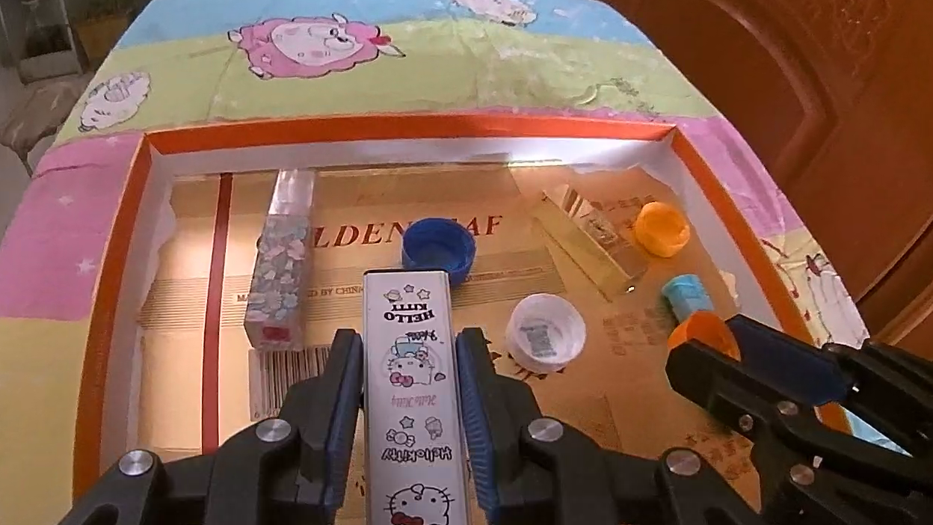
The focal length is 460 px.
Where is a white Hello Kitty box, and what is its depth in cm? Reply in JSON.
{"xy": [417, 499], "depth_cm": 9.4}
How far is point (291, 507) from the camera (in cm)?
6.6
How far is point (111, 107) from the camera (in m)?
0.253
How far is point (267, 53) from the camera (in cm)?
30.9
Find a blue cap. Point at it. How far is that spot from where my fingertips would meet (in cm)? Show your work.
Where the fingertips would meet: at (410, 343), depth ~ 13.1 cm
Blue cap: at (434, 242), depth ~ 19.1 cm
Ahead = object depth - fingertip depth = 19.1 - 13.1 = 6.0 cm
Right of the fingertips ~ 1.0 cm
Down from the fingertips ~ -2.7 cm
Straight-line distance = sqrt(ahead**2 + right**2 + down**2) = sqrt(6.0**2 + 1.0**2 + (-2.7)**2) = 6.7 cm
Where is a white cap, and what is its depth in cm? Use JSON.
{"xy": [546, 330], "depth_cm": 16.8}
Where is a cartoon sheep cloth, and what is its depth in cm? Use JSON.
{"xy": [280, 46], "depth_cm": 31.8}
